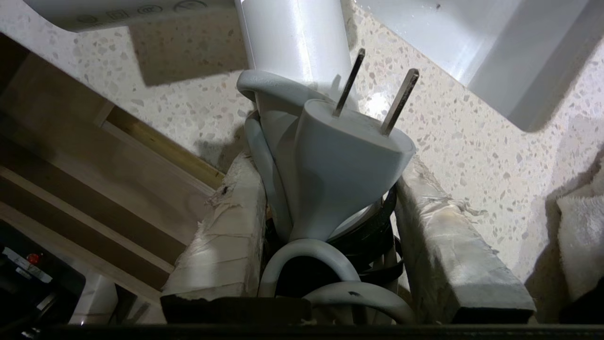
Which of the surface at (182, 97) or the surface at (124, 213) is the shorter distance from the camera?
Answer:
Closer: the surface at (182, 97)
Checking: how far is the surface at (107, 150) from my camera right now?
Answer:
69.5 centimeters, roughly.
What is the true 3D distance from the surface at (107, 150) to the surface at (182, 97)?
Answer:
Looks like 63.5 centimeters.
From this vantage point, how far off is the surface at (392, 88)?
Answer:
Somewhere near 19.5 centimeters.
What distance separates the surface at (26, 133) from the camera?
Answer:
Its depth is about 68.3 centimeters.
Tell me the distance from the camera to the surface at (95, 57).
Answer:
17.8 centimeters or so.
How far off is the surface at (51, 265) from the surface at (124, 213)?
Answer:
It comes to 21.5 centimeters.
